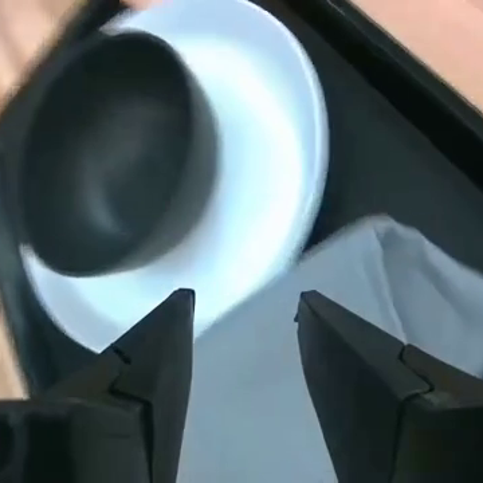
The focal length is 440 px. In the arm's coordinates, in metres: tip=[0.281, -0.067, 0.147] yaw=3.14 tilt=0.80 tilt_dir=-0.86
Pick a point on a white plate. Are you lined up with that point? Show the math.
White plate: pixel (240, 51)
Spot straight below the gripper: (395, 325)
Offset right in the image: about -0.082 m
Offset up in the image: about 0.186 m
Image right, in the arm's axes = (cos(yaw), sin(yaw)) = (cos(3.14), sin(3.14)) = (-1.000, 0.002)
Image up, in the arm's axes = (-sin(yaw), cos(yaw)) = (-0.002, -1.000)
Move = offset right * image right + offset up * image up = -0.082 * (-1.000, 0.002) + 0.186 * (-0.002, -1.000) = (0.082, -0.186) m
New position = tip + move = (0.281, -0.067) + (0.082, -0.186) = (0.363, -0.253) m
Distance to move = sqrt(0.082^2 + (-0.186)^2) = 0.203 m
Lined up (within 0.02 m)? 0.203 >= 0.02, so no
